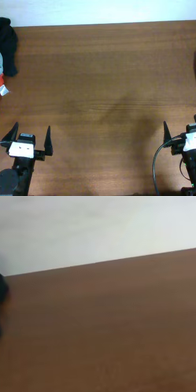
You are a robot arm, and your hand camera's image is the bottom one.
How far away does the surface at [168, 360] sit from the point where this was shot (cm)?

approximately 33.1 centimeters

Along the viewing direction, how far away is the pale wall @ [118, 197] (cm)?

approximately 56.8 centimeters

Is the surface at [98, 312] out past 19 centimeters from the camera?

yes

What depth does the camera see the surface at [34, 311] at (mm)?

approximately 459 millimeters

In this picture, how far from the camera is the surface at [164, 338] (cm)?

approximately 36.8 centimeters

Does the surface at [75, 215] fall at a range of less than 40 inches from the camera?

yes

